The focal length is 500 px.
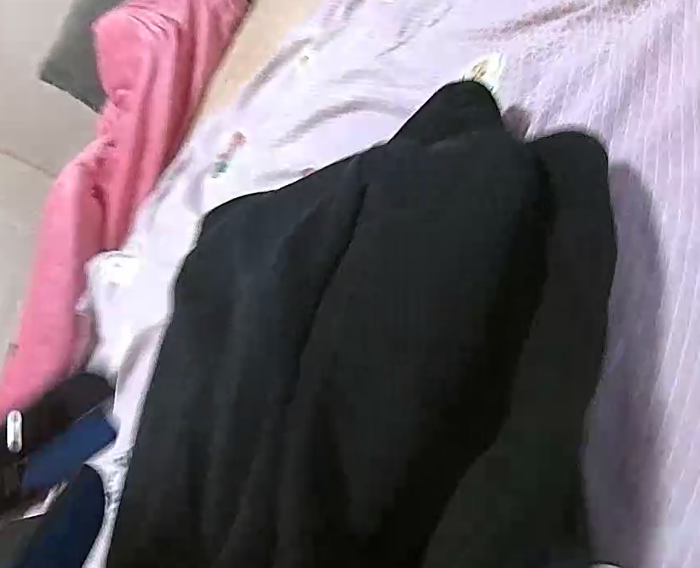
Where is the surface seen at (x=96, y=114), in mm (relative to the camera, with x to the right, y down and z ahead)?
(-1310, -942, 2296)

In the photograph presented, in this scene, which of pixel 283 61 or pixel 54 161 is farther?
pixel 54 161

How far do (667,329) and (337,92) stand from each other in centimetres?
29.3

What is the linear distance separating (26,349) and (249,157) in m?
0.56

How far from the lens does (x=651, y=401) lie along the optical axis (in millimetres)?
105

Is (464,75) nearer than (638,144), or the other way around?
(638,144)

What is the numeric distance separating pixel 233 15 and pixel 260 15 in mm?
217

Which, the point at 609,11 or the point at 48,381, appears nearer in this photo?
the point at 609,11

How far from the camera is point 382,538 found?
0.10 meters

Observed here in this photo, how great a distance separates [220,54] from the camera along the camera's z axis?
1.09 m

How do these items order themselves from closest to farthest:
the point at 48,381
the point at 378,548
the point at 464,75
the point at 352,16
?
the point at 378,548 < the point at 464,75 < the point at 352,16 < the point at 48,381

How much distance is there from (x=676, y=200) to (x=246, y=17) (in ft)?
4.28

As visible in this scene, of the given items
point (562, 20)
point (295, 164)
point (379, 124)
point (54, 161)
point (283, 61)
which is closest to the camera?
point (562, 20)

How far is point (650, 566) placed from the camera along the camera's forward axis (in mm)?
83

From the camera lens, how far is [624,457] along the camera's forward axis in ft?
0.34

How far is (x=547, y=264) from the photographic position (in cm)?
13.1

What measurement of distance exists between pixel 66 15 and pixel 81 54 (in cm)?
26.9

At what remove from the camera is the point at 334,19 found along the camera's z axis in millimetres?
443

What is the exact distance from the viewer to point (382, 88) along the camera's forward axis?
29.4 cm

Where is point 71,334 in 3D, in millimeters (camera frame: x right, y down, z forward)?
(-439, 73, 695)

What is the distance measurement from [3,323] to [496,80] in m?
2.52

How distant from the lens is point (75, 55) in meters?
1.85

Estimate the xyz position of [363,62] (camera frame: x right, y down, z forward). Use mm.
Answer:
(13, -160, 334)
